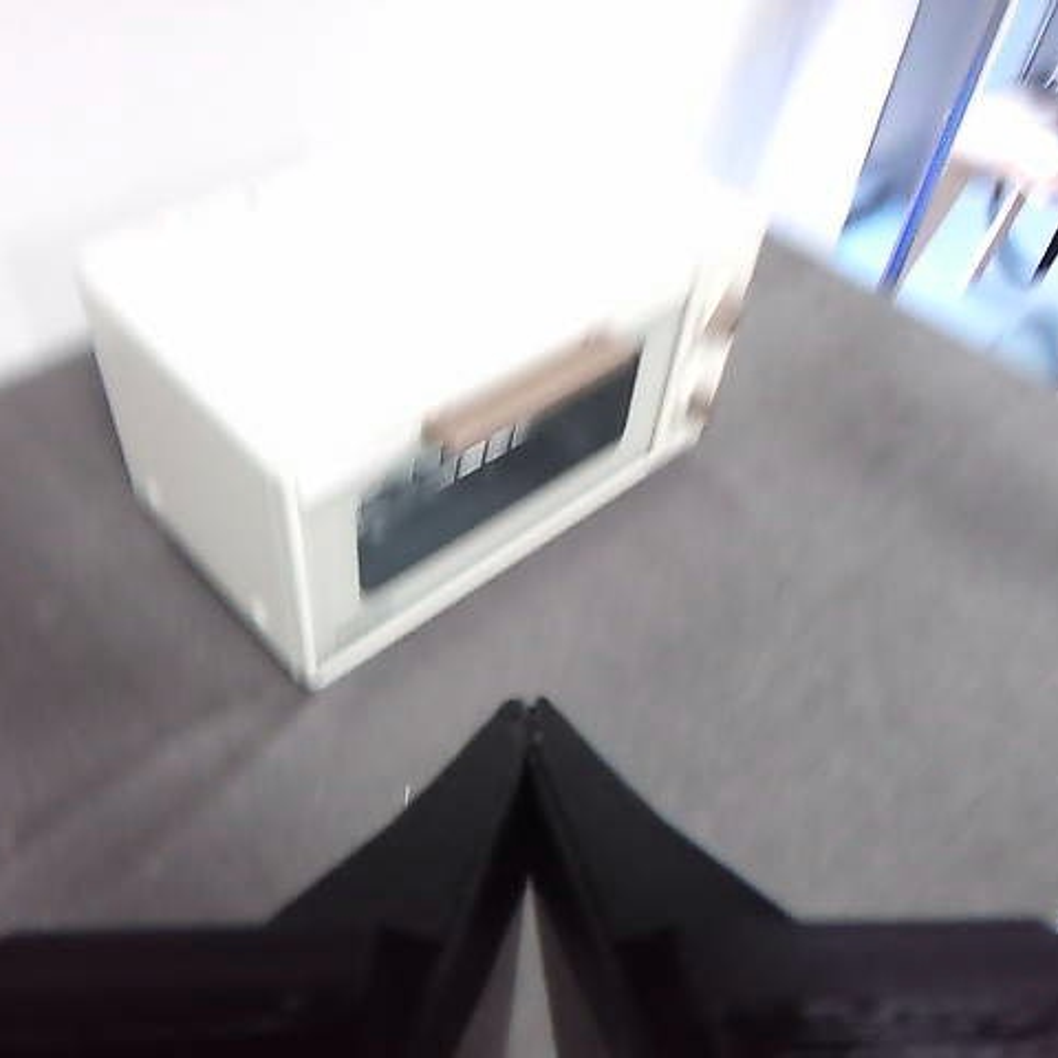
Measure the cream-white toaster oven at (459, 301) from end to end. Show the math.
Physical span ≈ 40.2 cm
Edges: (146, 504), (657, 174)
Span in the image = √((657 - 146)² + (504 - 174)²) = 608 px
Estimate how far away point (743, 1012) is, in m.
0.052
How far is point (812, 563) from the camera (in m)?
0.740
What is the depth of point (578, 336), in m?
0.569
